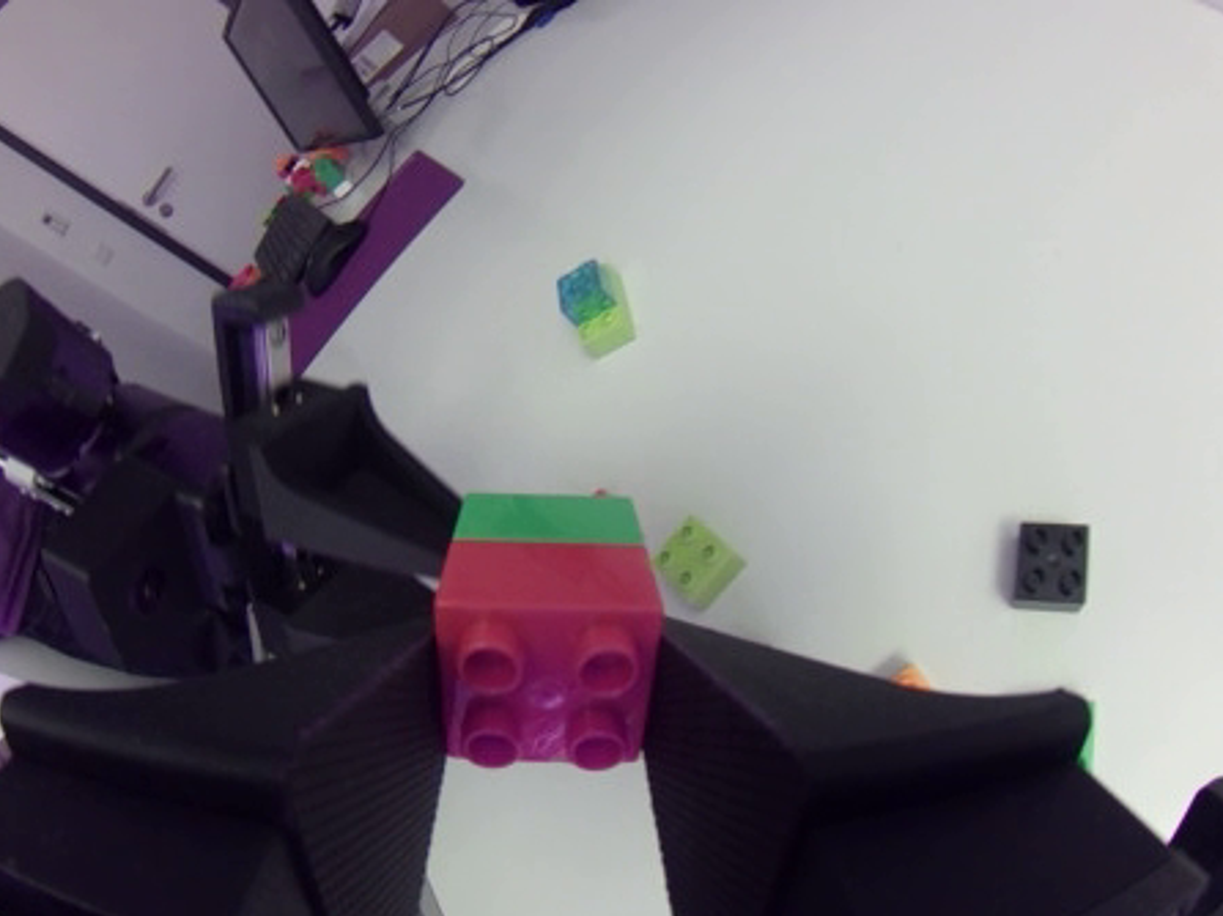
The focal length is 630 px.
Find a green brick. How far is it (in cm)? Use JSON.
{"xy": [697, 563], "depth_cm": 27.9}
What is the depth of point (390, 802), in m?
0.064
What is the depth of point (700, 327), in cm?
36.4
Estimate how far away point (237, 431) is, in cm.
15.5
